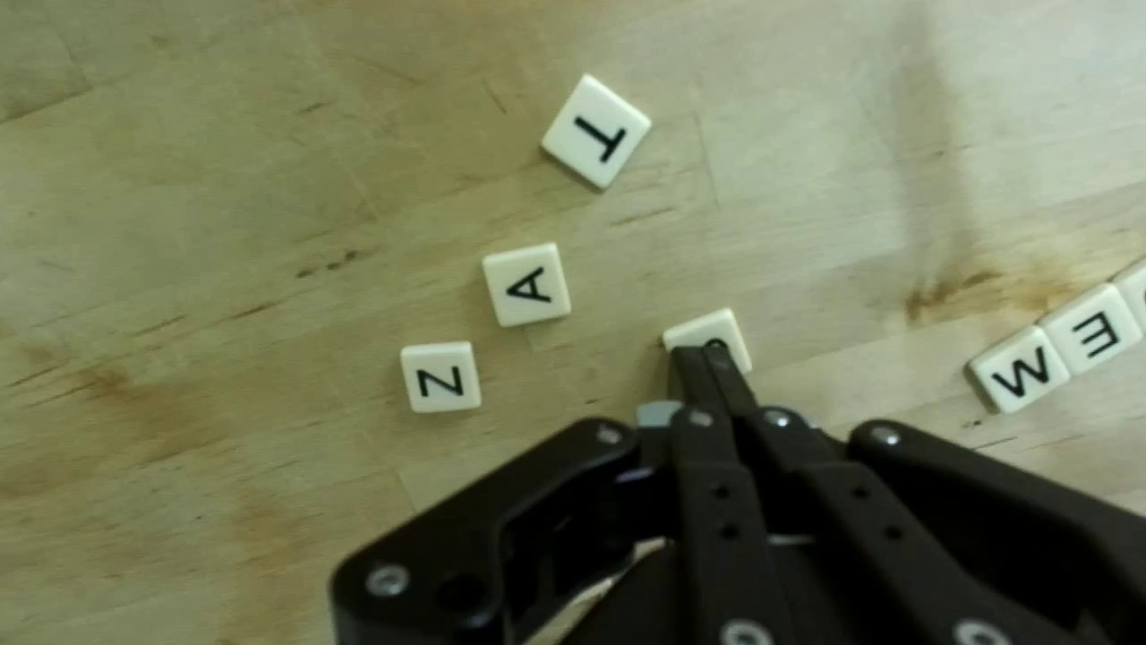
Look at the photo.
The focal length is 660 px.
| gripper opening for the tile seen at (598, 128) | 0.7 in. |
